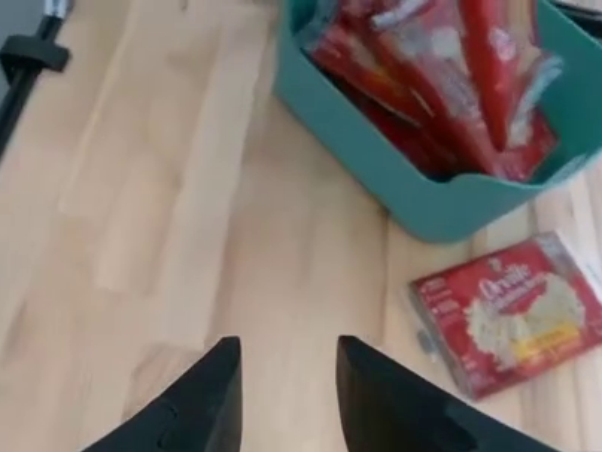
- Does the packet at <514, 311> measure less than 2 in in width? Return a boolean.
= false
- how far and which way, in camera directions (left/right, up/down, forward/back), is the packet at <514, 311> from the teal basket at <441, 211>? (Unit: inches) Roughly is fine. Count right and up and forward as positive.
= [3, -3, 1]
